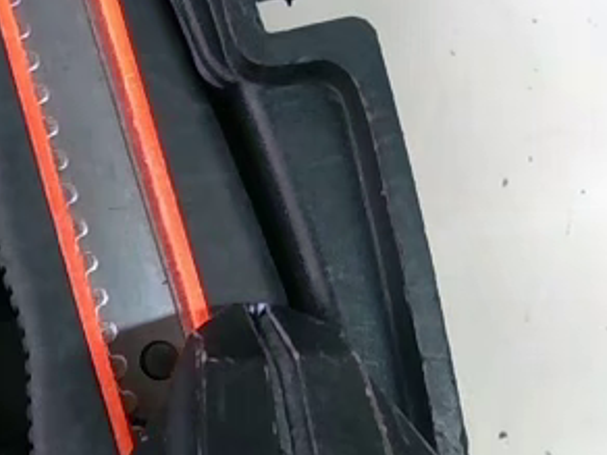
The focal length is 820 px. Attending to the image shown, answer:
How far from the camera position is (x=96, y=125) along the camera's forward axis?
106 mm

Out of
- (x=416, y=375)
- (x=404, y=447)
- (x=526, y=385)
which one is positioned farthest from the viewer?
(x=526, y=385)

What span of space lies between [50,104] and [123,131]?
1.0 cm

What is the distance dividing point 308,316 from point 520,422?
47mm

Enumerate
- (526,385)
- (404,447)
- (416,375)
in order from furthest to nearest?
(526,385), (416,375), (404,447)

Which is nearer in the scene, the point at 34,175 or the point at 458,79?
the point at 34,175

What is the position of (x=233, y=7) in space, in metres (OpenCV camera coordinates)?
(-0.009, -0.027, 0.103)

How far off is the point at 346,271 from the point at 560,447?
5.1 cm

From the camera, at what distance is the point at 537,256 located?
0.437 feet

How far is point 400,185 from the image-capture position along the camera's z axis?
102 mm

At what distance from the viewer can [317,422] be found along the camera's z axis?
0.237ft

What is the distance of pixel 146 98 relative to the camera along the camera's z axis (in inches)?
4.19

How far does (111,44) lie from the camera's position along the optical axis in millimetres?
107

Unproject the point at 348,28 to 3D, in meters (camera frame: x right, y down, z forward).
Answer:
(0.005, -0.024, 0.104)

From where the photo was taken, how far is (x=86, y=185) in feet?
0.342

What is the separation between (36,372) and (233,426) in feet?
0.128

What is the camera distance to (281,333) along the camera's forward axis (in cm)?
9.4

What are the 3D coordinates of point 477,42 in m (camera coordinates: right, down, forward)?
(0.027, -0.029, 0.138)

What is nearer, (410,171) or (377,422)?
(377,422)

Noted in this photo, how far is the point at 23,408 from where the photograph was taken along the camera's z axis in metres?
0.108

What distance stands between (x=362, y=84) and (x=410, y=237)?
0.020 meters

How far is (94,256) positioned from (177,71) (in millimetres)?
27

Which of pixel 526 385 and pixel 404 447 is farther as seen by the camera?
pixel 526 385
